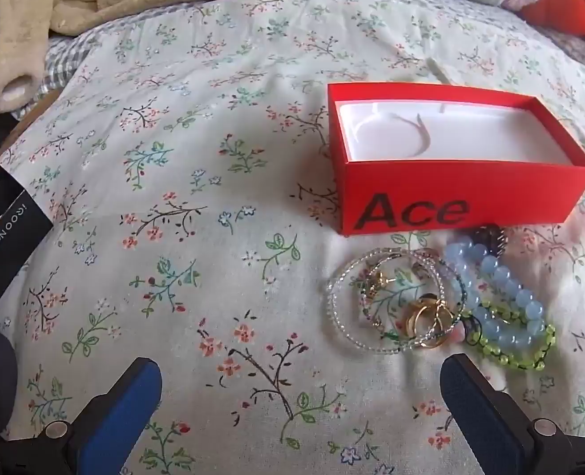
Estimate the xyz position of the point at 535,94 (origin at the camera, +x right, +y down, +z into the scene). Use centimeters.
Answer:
(33.8, -20.9, 33.3)

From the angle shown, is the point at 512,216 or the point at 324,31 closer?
the point at 512,216

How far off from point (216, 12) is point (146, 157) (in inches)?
12.49

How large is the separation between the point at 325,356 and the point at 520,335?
0.12 m

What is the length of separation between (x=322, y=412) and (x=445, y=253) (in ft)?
0.41

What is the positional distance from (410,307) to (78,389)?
7.84 inches

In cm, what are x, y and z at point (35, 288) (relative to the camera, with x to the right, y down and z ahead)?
(-19.5, 3.4, 18.8)

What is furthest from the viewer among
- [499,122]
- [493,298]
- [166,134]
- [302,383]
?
[166,134]

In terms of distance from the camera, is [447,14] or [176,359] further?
[447,14]

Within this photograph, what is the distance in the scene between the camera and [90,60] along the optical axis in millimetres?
451

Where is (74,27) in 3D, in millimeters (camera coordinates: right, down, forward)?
(-559, -549, 565)

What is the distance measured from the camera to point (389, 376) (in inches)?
5.91

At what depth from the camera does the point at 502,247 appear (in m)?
0.19

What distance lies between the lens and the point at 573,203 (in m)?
0.17

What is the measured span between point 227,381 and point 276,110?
0.743 feet

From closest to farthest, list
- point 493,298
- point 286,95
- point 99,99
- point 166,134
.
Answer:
point 493,298, point 166,134, point 286,95, point 99,99

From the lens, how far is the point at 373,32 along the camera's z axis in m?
0.38

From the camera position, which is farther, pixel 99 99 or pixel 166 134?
pixel 99 99

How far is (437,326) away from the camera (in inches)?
6.47

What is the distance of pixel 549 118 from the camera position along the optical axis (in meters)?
0.19

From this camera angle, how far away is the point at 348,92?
0.22 metres

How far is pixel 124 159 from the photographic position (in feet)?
0.83

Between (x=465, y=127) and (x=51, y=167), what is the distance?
1.265ft
